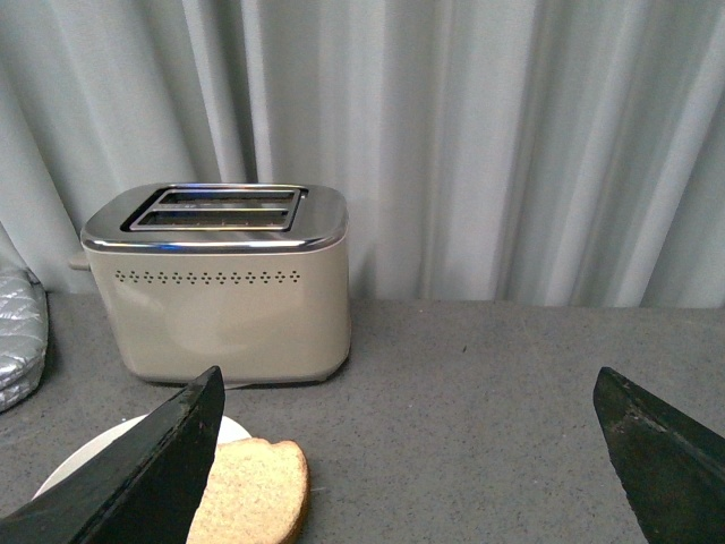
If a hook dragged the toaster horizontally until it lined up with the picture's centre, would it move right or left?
right
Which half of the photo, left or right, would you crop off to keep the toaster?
right
